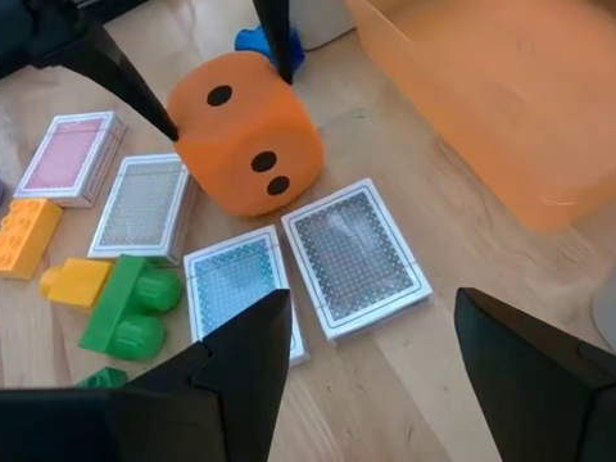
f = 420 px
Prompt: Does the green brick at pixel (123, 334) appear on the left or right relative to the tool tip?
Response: left

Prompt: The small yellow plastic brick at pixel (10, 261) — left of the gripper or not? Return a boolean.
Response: true

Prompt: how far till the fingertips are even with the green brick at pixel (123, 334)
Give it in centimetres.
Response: approx. 12.0 cm

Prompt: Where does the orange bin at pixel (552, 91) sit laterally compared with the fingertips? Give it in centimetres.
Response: right by 15.2 cm

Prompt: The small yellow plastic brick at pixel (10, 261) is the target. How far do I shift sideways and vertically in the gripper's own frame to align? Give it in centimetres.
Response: left by 25.2 cm, down by 7.2 cm

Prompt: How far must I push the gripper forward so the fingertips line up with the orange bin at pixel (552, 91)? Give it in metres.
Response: approx. 0.228 m

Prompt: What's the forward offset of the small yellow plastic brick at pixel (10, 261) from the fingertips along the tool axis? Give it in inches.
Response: approx. 7.3 in

